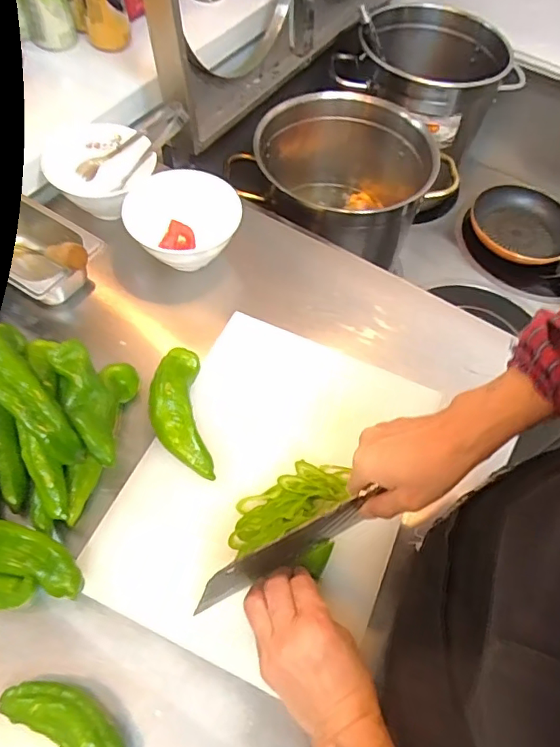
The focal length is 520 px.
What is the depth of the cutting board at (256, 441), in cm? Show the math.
Opposite edges: (353, 358), (195, 654)
Physical size ~ 34.6 cm
Size in pixels = sqrt((353 - 195)**2 + (654 - 358)**2) = 336 px
Depth = focal length * physical size / size in pixels = 520 * 34.6 / 336 = 53.5 cm
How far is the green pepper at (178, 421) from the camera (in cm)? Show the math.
Opposite edges: (181, 347), (198, 475)
Physical size ~ 13.5 cm
Size in pixels = sqrt((198 - 181)**2 + (475 - 347)**2) = 129 px
Depth = focal length * physical size / size in pixels = 520 * 13.5 / 129 = 54.4 cm
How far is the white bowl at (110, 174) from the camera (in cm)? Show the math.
Opposite edges: (49, 140), (125, 196)
Physical size ~ 12.8 cm
Size in pixels = sqrt((125 - 49)**2 + (196 - 140)**2) = 94 px
Depth = focal length * physical size / size in pixels = 520 * 12.8 / 94 = 70.8 cm
